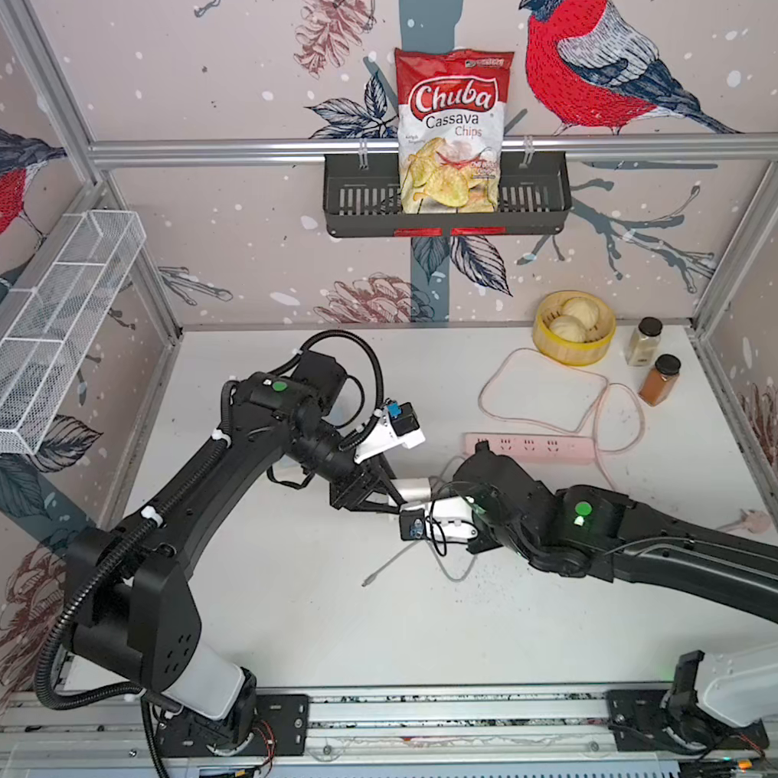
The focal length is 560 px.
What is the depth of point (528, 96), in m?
0.913
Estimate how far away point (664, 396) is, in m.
1.079
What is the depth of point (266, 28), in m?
0.830
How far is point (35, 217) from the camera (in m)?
0.848
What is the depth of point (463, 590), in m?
0.868
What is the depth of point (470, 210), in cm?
89.0
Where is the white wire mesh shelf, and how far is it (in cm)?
(12, 394), 72.1 cm
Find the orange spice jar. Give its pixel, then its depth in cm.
(656, 387), 106.0 cm
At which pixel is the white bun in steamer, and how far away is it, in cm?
(578, 315), 117.3 cm
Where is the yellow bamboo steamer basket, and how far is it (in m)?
(574, 328), 1.128 m
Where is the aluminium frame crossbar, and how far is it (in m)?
(641, 150), 0.944 m
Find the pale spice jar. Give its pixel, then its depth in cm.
(641, 350), 111.8 cm
